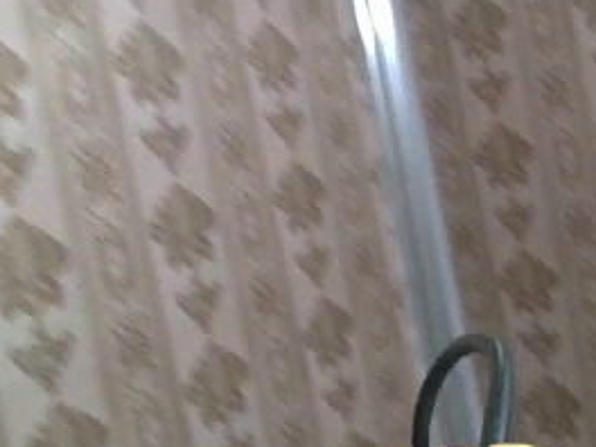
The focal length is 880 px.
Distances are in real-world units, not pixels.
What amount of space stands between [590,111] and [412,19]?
0.227 meters

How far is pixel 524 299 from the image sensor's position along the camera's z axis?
89.8 cm

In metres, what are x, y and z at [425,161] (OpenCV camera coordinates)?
(0.138, -0.067, 0.945)

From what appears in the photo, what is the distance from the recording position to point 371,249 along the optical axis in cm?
92.6

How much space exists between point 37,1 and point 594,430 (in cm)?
64.5

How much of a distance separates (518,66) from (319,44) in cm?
20.2

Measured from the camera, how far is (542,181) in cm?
85.8

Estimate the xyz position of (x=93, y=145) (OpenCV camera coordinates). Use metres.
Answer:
(-0.151, -0.060, 0.706)

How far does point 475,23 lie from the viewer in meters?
0.876

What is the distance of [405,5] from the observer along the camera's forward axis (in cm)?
92.8

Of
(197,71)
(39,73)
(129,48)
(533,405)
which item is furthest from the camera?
(533,405)

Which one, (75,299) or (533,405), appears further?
(533,405)

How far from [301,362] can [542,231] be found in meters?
0.271

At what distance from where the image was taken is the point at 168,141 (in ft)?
2.482

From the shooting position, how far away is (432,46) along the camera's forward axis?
0.915m

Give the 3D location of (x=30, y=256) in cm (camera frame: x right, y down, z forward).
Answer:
(-18.3, 2.2, 66.4)

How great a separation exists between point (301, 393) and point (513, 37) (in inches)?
15.76

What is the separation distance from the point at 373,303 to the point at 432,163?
163mm

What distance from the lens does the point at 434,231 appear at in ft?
3.098

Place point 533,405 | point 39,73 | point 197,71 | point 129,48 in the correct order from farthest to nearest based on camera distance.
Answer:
1. point 533,405
2. point 197,71
3. point 129,48
4. point 39,73

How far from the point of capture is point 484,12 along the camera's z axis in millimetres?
865

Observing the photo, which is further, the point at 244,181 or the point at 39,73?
the point at 244,181
